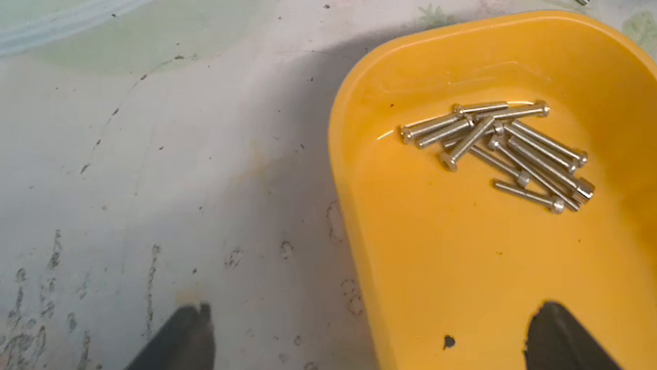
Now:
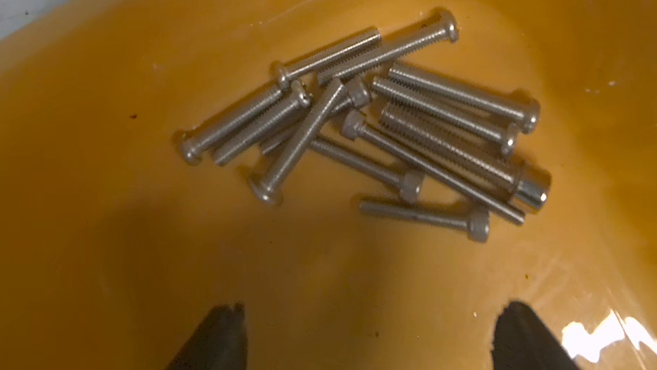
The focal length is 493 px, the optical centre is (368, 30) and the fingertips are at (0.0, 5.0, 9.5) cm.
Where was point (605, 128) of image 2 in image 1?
[621, 164]
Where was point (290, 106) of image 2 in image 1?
[463, 125]
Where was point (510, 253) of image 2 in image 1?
[571, 224]
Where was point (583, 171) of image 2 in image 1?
[607, 190]
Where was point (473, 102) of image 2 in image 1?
[553, 146]
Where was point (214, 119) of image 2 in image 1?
[420, 123]
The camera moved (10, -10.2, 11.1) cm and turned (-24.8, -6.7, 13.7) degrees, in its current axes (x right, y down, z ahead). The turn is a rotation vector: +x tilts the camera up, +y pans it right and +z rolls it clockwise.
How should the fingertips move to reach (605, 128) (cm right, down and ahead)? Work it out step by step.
Same point in image 1: (621, 164)
Lens distortion: small
Corrected for the turn = (621, 164) rotated by (24.8, 6.7, -13.7) degrees = (701, -126)
Parallax in y = -126 − 128 = -254 px
Pixels from centre = -126 − 30 = -156 px
Depth = (focal length × move down − pixels from centre × move ahead) / parallax = (493 × (-10.2) − (-156) × 11.1) / (-254) = (-5028.6 − (-1731.6)) / (-254) = -3297 / (-254) = 13.0 cm
Right of the camera ≈ 6.3 cm
Down from the camera ≈ 2.4 cm
Offset = (right, down, depth) − fingertips = (6.3, 2.4, 13.0) − (0.0, 5.0, 9.5) = (6.3, -2.6, 3.5) cm
Is that point where the fingertips would close? no
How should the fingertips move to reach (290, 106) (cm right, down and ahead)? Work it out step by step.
Same point in image 1: (463, 125)
Lens distortion: small
Corrected for the turn = (463, 125) rotated by (24.8, 6.7, -13.7) degrees = (522, -125)
Parallax in x = 522 − 290 = 232 px
Pixels from centre = 522 − 368 = 154 px
Depth = (focal length × move right − pixels from centre × move ahead) / parallax = (493 × 10 − 154 × 11.1) / 232 = (4930 − 1709.4) / 232 = 3220.6 / 232 = 13.9 cm
Right of the camera = (x − centre x) × depth / focal length = (290 − 368) × 13.9 / 493 = -2.2 cm
Down from the camera = (y − centre y) × depth / focal length = (106 − 30) × 13.9 / 493 = 2.1 cm
Offset = (right, down, depth) − fingertips = (-2.2, 2.1, 13.9) − (0.0, 5.0, 9.5) = (-2.2, -2.9, 4.4) cm
Is that point where the fingertips would close? no
